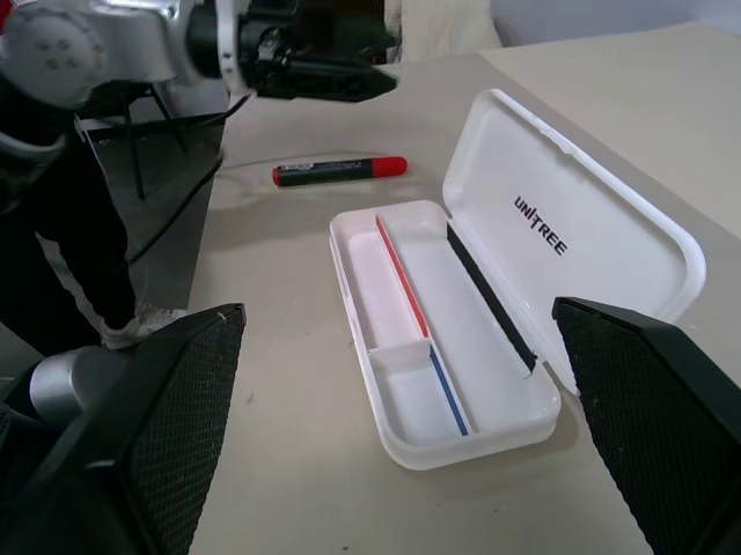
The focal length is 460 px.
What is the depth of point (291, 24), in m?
0.268
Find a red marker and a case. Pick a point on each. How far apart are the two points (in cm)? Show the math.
Red marker: at (372, 168), depth ≈ 40.1 cm
Case: at (448, 297), depth ≈ 28.5 cm
Gap across the image ≈ 11.8 cm
Depth gap = 40.1 - 28.5 = 11.6 cm
Distance = sqrt(gap across the image^2 + depth gap^2) = sqrt(11.8^2 + 11.6^2) = 16.5 cm
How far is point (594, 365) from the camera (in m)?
0.087
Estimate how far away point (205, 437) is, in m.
0.077
